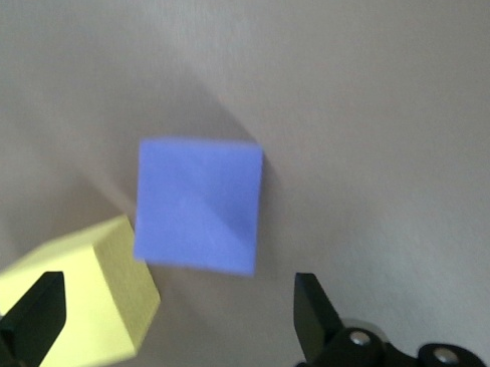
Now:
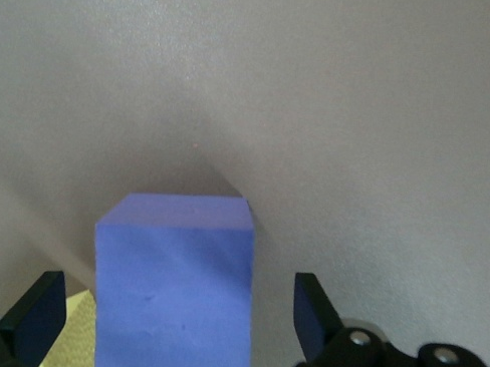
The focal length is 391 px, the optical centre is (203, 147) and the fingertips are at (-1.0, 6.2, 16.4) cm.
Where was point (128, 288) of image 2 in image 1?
[161, 193]
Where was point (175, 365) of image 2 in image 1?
[195, 255]
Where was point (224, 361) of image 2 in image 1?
[234, 255]
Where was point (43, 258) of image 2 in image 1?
[91, 188]
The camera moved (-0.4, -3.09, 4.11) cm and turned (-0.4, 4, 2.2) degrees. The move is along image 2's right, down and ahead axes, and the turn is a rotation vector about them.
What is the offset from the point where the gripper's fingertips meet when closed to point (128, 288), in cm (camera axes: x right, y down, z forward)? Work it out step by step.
In image 1: (161, 193)
Lens distortion: small
Corrected for the turn = (161, 193) rotated by (0.4, -4, -2.2) degrees = (135, 193)
Shift in y = 193 - 288 = -95 px
Pixels from centre = 193 - 147 = 46 px
Depth = (focal length · move down - pixels from centre · move ahead) / shift = (391 · (-3.09) - 46 · 4.11) / (-95) = (-1208.19 - 189.06) / (-95) = -1397.25 / (-95) = 14.7 cm
Right of the camera = (x - centre x) · depth / focal length = (128 - 203) · 14.7 / 391 = -2.8 cm
Down from the camera = (y - centre y) · depth / focal length = (288 - 147) · 14.7 / 391 = 5.3 cm
From the fingertips = (right, down, depth) - fingertips = (-2.8, 5.3, 14.7) - (-1.0, 6.2, 16.4) = (-1.8, -0.9, -1.7) cm
Between the fingers? maybe
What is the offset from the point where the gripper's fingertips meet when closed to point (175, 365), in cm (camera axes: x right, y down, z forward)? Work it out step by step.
In image 1: (195, 255)
Lens distortion: small
Corrected for the turn = (195, 255) rotated by (0.4, -4, -2.2) degrees = (172, 253)
Shift in y = 253 - 365 = -112 px
Pixels from centre = 253 - 147 = 106 px
Depth = (focal length · move down - pixels from centre · move ahead) / shift = (391 · (-3.09) - 106 · 4.11) / (-112) = (-1208.19 - 435.66) / (-112) = -1643.85 / (-112) = 14.7 cm
Right of the camera = (x - centre x) · depth / focal length = (175 - 203) · 14.7 / 391 = -1.1 cm
Down from the camera = (y - centre y) · depth / focal length = (365 - 147) · 14.7 / 391 = 8.2 cm
From the fingertips = (right, down, depth) - fingertips = (-1.1, 8.2, 14.7) - (-1.0, 6.2, 16.4) = (-0.1, 2.0, -1.7) cm
Between the fingers? no
